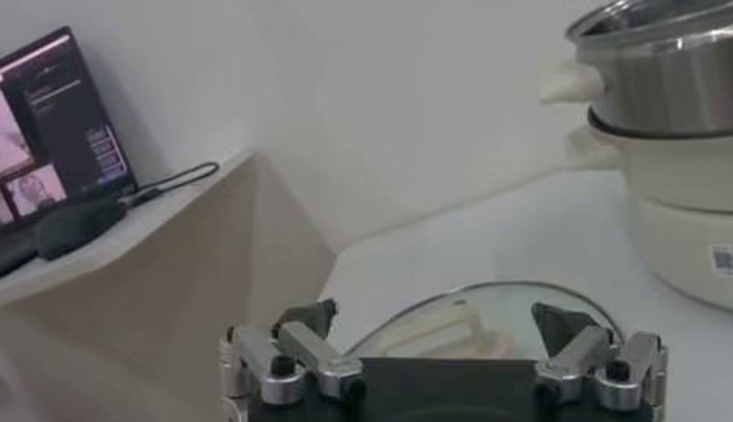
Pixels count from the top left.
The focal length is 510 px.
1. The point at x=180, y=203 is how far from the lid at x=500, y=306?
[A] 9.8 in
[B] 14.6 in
[B]
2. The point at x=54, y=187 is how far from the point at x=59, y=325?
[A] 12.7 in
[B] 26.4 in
[A]
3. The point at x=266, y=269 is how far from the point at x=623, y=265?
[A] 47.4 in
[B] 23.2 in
[B]
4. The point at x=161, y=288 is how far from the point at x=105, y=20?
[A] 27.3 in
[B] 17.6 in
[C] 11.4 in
[B]
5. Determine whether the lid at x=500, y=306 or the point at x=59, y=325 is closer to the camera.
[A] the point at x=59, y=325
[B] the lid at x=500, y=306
[B]
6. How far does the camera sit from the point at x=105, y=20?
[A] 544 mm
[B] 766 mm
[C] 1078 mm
[B]
